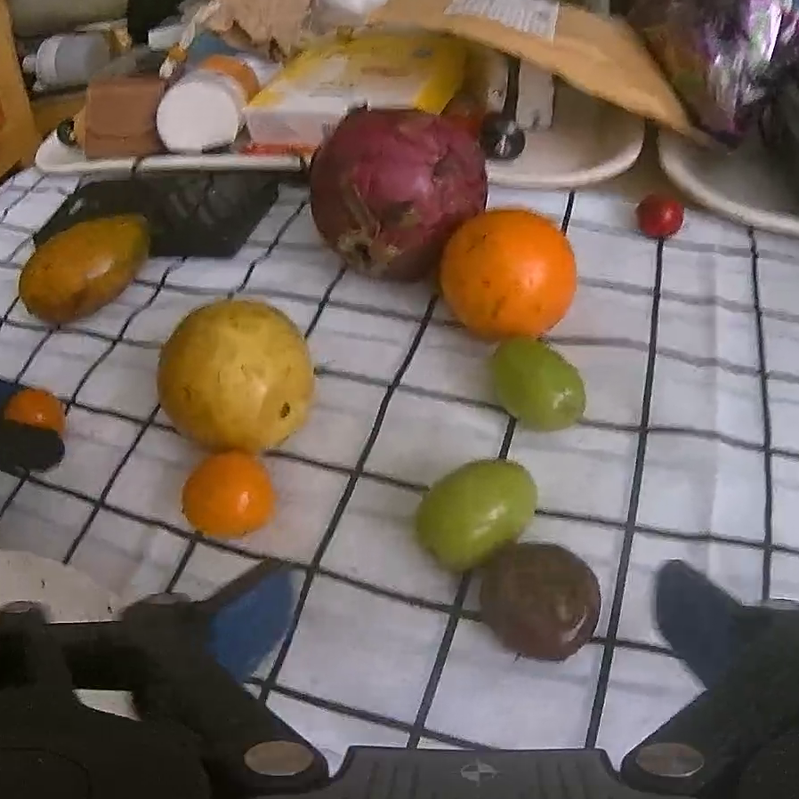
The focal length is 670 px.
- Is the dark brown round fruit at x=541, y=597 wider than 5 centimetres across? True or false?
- False.
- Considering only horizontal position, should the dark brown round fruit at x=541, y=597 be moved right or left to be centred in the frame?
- Left.
